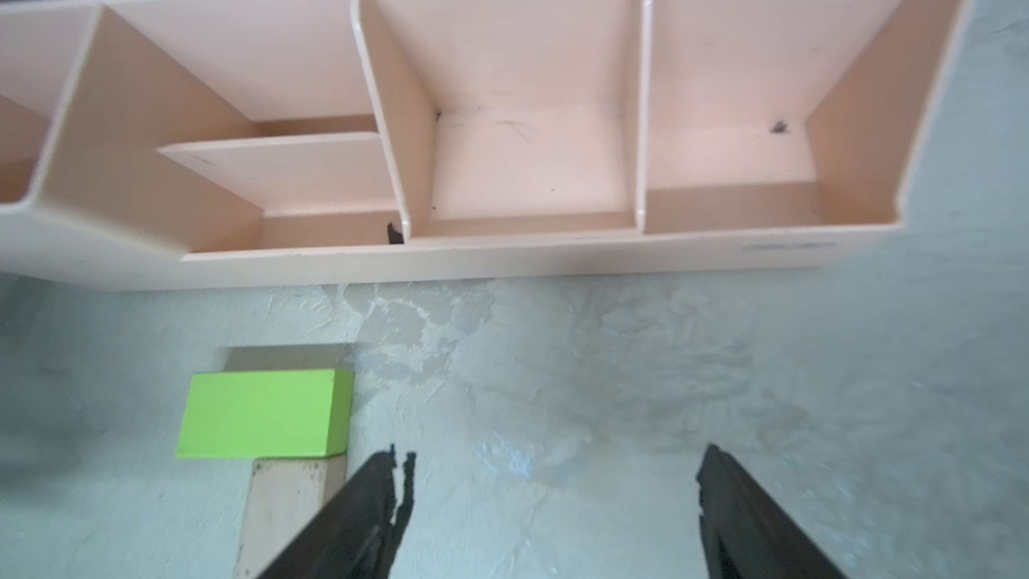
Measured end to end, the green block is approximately 64 millimeters.
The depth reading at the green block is 169 millimeters.
